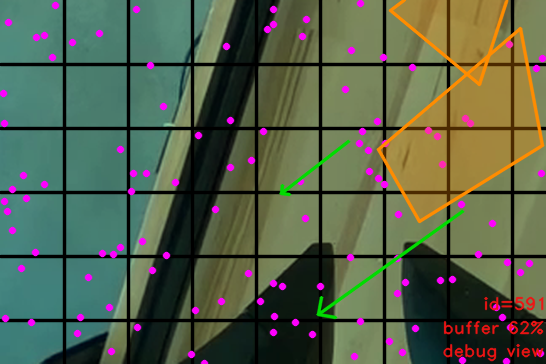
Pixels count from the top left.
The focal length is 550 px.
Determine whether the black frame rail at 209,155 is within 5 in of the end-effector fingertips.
No
